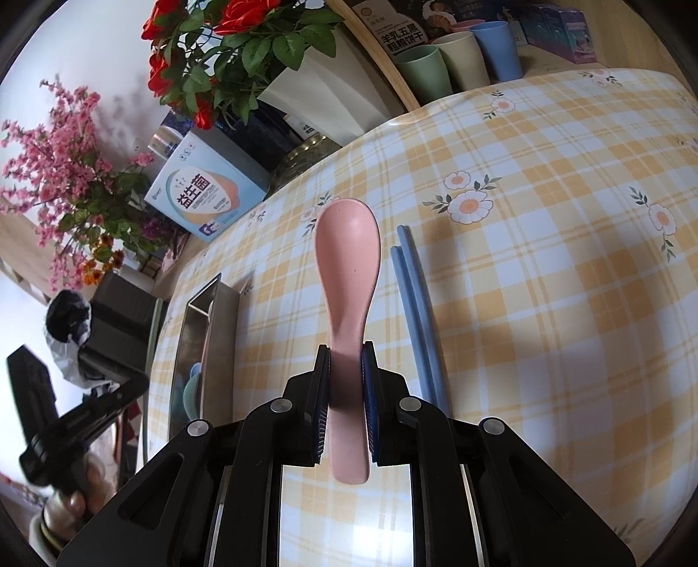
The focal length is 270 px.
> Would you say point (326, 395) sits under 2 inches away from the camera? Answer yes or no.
No.
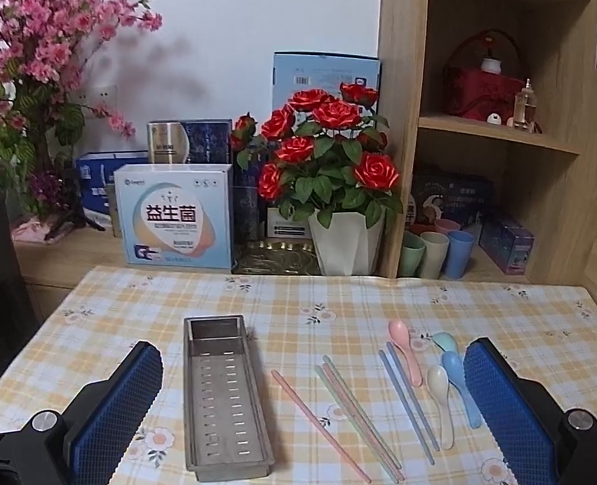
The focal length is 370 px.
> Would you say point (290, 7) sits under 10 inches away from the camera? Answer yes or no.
No.
